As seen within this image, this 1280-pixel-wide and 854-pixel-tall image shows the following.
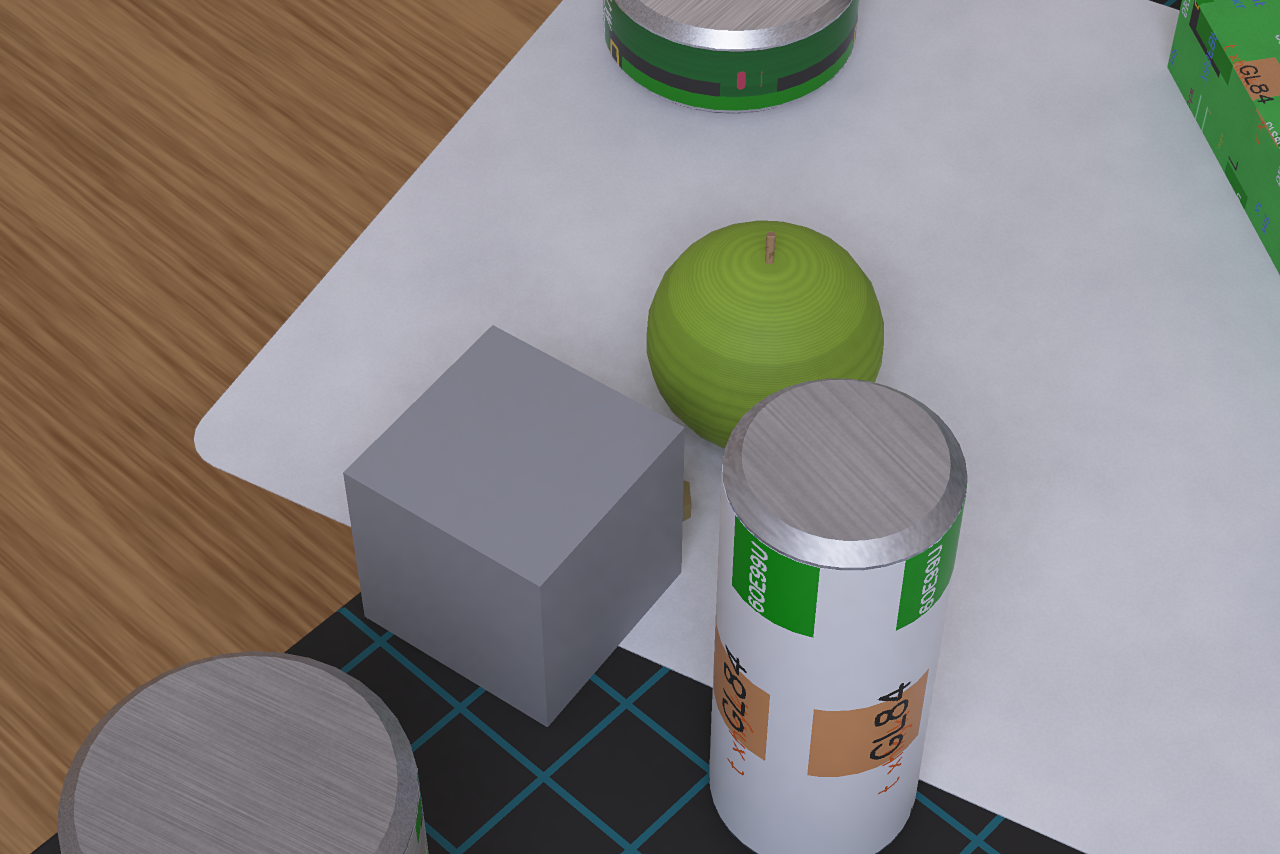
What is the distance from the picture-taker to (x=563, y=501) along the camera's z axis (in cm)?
59.6

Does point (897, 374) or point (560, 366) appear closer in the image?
point (560, 366)

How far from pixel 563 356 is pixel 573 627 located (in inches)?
4.92

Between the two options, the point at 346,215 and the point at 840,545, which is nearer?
the point at 840,545

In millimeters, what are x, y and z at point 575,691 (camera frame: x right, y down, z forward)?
(-17, 70, 632)

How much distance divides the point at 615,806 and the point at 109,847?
0.549 ft

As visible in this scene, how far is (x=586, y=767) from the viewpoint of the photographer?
2.032 feet

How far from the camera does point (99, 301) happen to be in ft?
5.824

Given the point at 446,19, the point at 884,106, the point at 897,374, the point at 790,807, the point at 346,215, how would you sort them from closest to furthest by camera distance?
1. the point at 790,807
2. the point at 897,374
3. the point at 884,106
4. the point at 346,215
5. the point at 446,19

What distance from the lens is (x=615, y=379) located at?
706mm

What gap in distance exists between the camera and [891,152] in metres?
0.769

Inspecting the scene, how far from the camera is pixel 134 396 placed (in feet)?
5.625

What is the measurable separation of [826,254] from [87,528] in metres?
1.077

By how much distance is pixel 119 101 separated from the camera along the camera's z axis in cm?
191.8

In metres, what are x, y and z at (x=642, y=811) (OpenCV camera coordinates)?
(0.001, 0.099, 0.611)

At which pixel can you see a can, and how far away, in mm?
[830,613], 511 mm

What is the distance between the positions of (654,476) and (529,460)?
0.106ft

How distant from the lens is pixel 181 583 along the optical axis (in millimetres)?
1607
